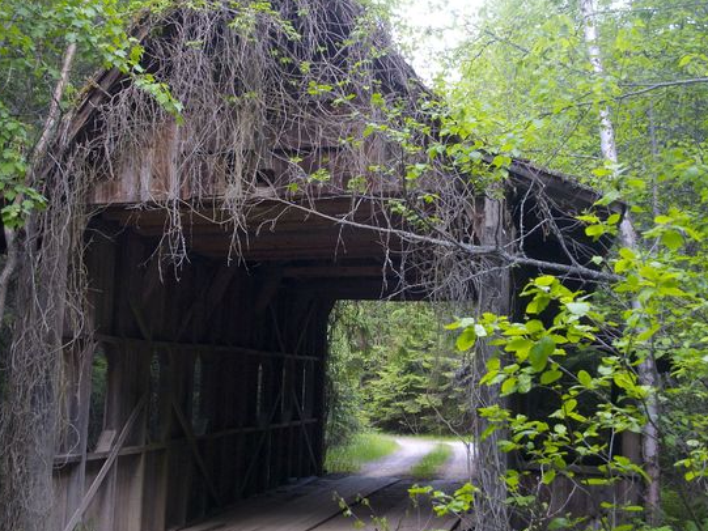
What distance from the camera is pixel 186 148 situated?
739 centimetres

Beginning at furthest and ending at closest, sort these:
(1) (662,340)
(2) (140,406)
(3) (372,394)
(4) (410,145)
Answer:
(3) (372,394)
(2) (140,406)
(4) (410,145)
(1) (662,340)

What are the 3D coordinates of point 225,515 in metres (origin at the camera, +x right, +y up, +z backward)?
(-1.61, -3.14, -10.32)

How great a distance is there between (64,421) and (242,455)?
4.32 m

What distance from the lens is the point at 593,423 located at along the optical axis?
3.87 m

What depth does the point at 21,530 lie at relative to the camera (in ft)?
22.8

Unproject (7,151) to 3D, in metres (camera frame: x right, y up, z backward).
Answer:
(-2.90, 0.96, -6.77)

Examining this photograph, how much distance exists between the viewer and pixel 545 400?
10877mm

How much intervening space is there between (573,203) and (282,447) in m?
7.22

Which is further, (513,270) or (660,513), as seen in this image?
(513,270)

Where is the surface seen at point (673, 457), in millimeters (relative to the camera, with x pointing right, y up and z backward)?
(3791, -2274, -9781)

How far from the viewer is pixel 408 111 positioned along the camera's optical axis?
7.08m

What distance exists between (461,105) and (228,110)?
263 cm

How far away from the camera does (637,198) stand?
599 cm

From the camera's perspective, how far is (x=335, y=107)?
746 cm

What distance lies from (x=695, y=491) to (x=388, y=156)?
5339 millimetres

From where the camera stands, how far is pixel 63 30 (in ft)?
23.7

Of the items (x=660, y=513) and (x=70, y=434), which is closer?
(x=660, y=513)

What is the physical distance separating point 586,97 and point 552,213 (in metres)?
2.69

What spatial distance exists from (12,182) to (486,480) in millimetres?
4652

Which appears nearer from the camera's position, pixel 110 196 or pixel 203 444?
pixel 110 196

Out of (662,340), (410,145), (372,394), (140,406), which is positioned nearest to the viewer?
(662,340)

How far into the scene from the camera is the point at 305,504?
1126 centimetres
